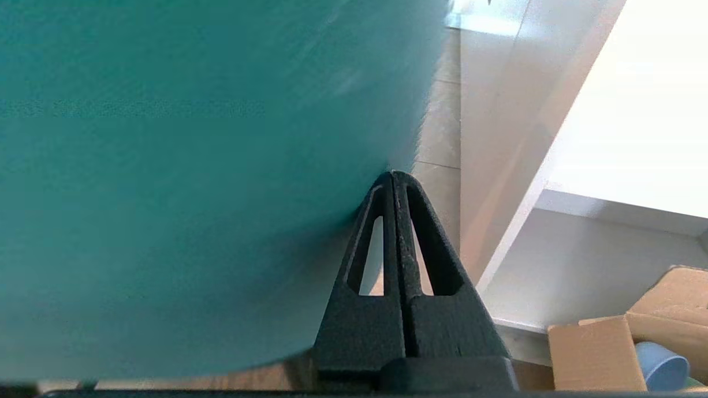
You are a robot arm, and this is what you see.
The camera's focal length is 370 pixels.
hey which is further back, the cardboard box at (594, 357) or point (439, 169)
I think point (439, 169).

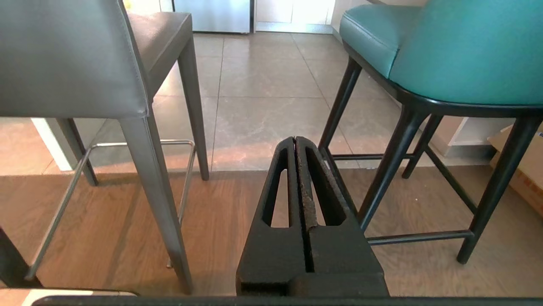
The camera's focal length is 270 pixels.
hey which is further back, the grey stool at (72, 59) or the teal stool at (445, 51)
I think the teal stool.

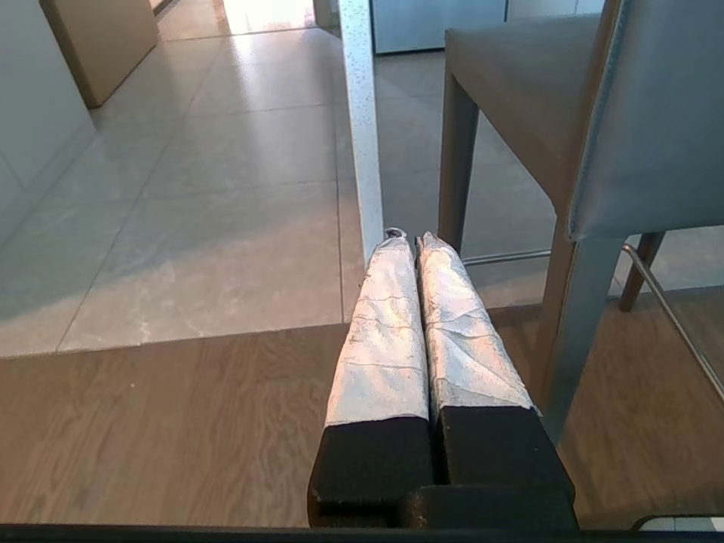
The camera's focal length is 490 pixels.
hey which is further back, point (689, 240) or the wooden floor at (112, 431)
I think point (689, 240).

